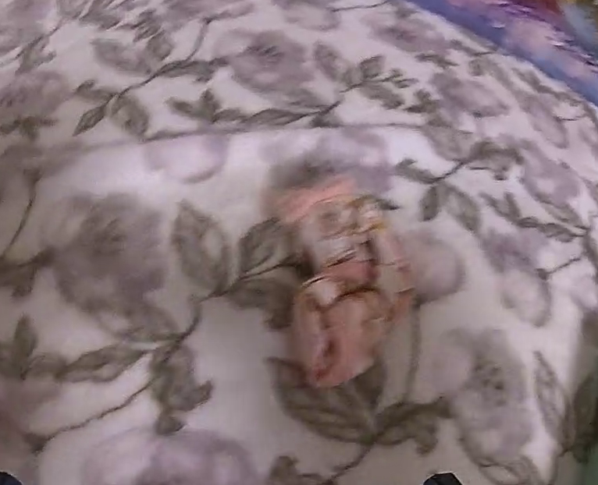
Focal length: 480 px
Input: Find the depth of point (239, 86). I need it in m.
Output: ~0.305 meters.
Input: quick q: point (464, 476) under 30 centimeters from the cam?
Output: Yes.
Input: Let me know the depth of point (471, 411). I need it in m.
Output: ~0.227 meters.
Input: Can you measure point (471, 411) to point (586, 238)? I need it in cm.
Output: ~17.7 centimeters.
